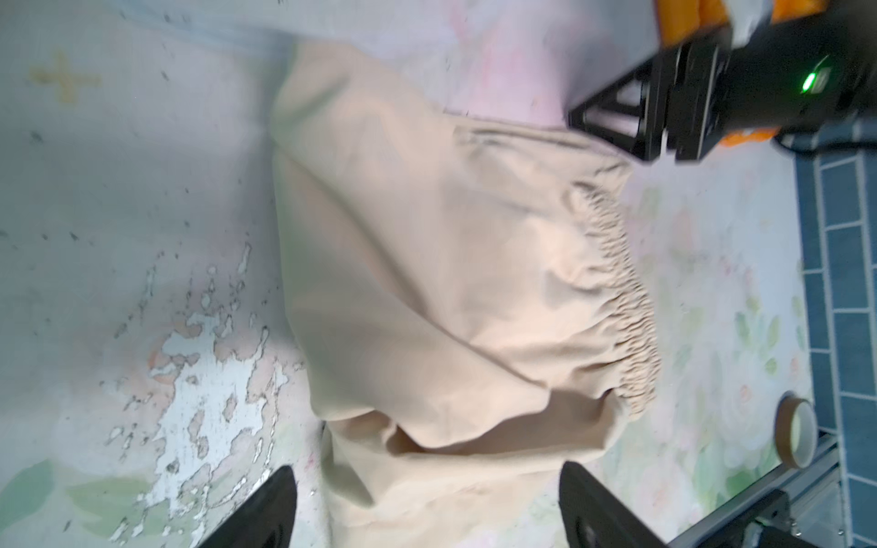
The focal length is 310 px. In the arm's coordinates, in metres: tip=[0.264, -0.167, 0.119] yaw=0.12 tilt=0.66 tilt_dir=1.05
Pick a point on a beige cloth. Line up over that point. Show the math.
Beige cloth: at (451, 284)
Where the gripper would land: (372, 418)
Gap right in the picture ≈ 0.046 m
Gap up in the picture ≈ 0.061 m
Picture right, in the arm's axes = (cos(yaw), sin(yaw)) = (cos(0.12), sin(0.12)) = (0.993, 0.120)
Picture up, in the arm's axes = (-sin(yaw), cos(yaw)) = (-0.120, 0.993)
Move = gap right · picture right + gap up · picture up = 0.046 · (0.993, 0.120) + 0.061 · (-0.120, 0.993) = (0.038, 0.066) m
New position = tip + move = (0.264, -0.167) + (0.038, 0.066) = (0.302, -0.101) m
Distance to move = √(0.038² + 0.066²) = 0.076 m
Lined up before the move (within 0.02 m)? 0.076 ≥ 0.02, so no
